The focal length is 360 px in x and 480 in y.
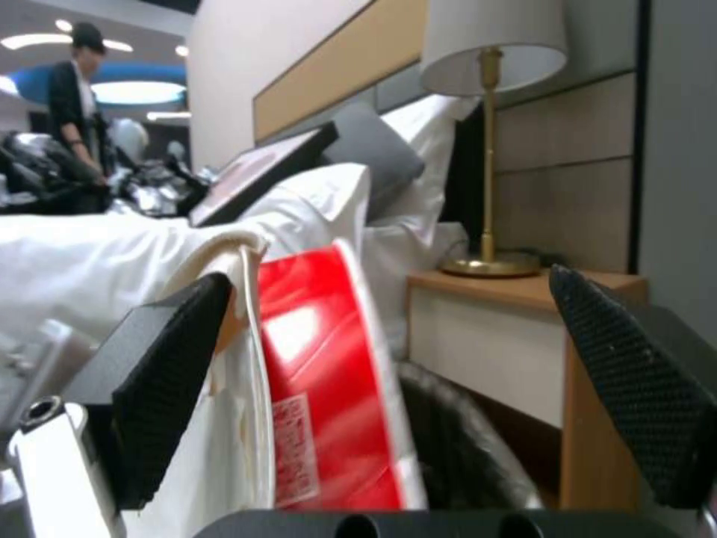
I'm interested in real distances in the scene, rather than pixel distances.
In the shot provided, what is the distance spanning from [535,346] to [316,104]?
4.559ft

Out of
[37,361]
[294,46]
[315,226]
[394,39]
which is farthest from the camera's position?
[294,46]

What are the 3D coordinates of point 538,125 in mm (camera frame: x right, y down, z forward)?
(429, -257, 875)

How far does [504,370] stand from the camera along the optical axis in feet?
2.131

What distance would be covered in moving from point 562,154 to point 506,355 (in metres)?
0.424

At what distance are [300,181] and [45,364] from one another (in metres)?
0.409

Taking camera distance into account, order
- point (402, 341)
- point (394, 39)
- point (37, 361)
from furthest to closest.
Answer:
point (394, 39) > point (402, 341) > point (37, 361)

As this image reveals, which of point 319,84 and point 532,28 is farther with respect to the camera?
point 319,84

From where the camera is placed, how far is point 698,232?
2.171 ft

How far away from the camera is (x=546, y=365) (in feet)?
1.917

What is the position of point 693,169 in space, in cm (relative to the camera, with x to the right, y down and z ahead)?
(60.7, -13.2, 65.9)

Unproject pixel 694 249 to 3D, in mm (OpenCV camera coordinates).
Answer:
(620, -23, 671)

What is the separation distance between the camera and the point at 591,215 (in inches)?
31.68

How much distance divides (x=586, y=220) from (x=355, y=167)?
54.2 cm

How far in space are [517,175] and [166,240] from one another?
2.665 ft

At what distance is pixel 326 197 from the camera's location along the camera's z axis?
2.059 feet

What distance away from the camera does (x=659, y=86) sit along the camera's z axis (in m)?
0.683

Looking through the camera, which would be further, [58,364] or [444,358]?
[444,358]

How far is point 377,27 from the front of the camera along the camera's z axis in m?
1.312

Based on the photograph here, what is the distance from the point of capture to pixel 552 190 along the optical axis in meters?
0.866

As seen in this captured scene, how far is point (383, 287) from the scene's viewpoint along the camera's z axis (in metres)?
0.804

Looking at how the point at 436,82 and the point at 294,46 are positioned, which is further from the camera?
the point at 294,46

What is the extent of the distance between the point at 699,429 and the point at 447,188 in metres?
0.981
